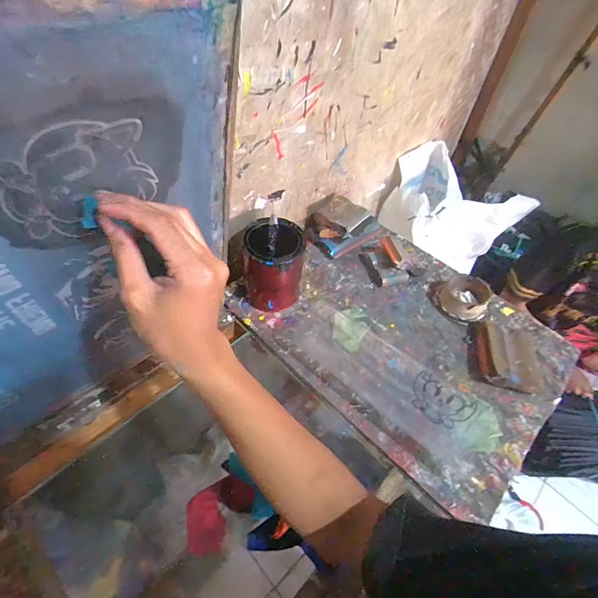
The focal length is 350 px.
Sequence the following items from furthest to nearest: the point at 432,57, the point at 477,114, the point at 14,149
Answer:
the point at 477,114 > the point at 432,57 > the point at 14,149

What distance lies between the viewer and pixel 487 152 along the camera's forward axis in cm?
166.6

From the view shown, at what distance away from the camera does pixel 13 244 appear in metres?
0.24

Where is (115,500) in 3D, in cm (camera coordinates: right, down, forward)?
(-39.4, 43.2, 74.2)

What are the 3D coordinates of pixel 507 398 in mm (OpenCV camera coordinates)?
(342, 164, 568)

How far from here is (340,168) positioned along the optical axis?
29.29 inches

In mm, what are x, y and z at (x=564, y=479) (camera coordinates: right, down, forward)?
(793, 539, 1034)

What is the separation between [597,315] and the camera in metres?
1.09

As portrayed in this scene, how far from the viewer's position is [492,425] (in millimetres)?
543

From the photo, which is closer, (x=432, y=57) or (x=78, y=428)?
(x=78, y=428)

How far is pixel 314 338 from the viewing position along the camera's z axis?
2.011ft

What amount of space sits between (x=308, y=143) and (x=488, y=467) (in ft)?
1.96

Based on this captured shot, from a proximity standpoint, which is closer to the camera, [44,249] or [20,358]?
[44,249]

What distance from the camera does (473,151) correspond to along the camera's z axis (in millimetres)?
1708

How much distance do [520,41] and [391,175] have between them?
47.78 inches

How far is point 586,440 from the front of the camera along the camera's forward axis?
1.03m

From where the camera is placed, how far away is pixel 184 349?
0.28 meters

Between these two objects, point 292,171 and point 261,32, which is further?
point 292,171

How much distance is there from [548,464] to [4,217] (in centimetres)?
137.2

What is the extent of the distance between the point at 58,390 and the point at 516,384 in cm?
67.7

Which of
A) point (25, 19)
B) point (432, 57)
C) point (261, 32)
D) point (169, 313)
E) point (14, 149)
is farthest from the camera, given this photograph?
point (432, 57)

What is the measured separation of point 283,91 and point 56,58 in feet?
1.31

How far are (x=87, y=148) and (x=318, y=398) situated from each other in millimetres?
448
